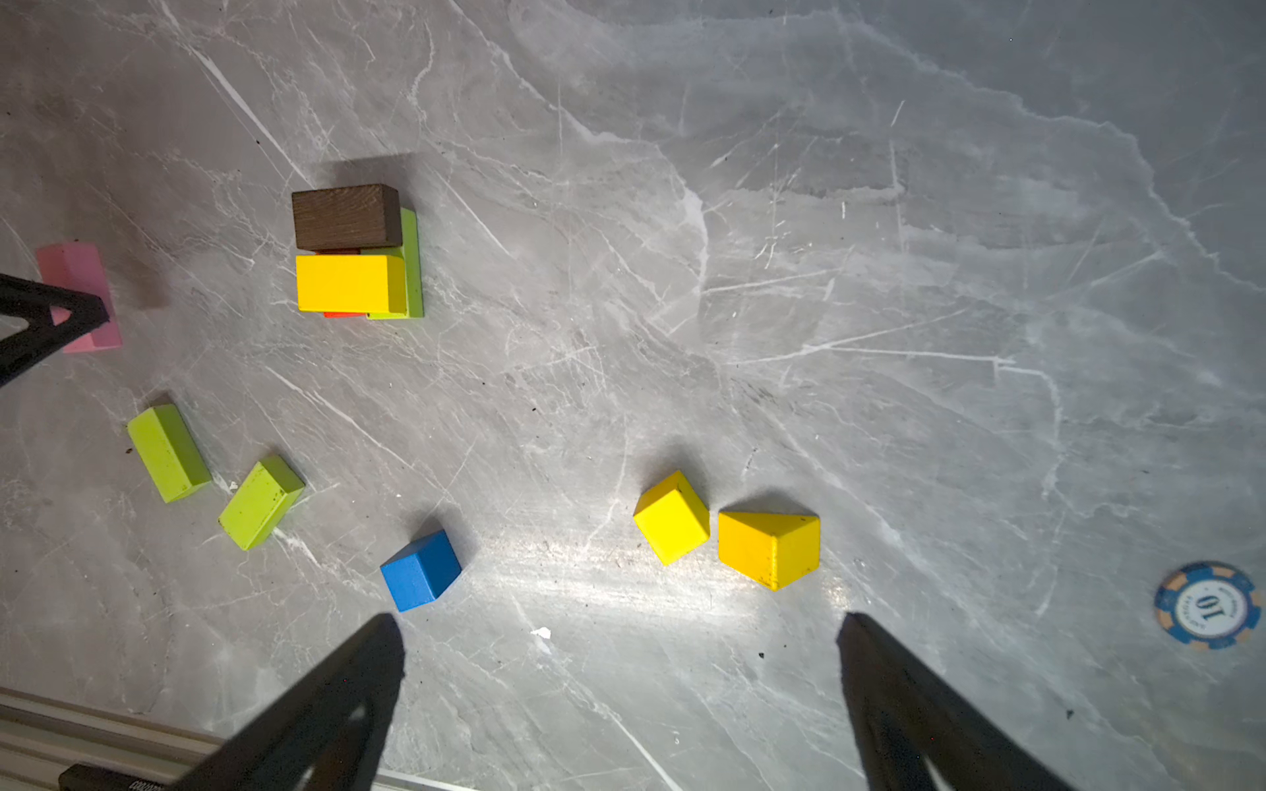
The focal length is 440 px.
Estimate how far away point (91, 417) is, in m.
0.344
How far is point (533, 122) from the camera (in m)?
0.252
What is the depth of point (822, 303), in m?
0.234
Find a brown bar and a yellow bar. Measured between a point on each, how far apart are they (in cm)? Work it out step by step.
Brown bar: pixel (347, 215), depth ≈ 24.7 cm
Yellow bar: pixel (351, 281), depth ≈ 25.1 cm
Offset in the image plane ≈ 3.4 cm
Depth offset = 25.1 - 24.7 = 0.4 cm
Total distance = √(offset in the image plane² + depth offset²) = √(3.4² + 0.4²) = 3.4 cm
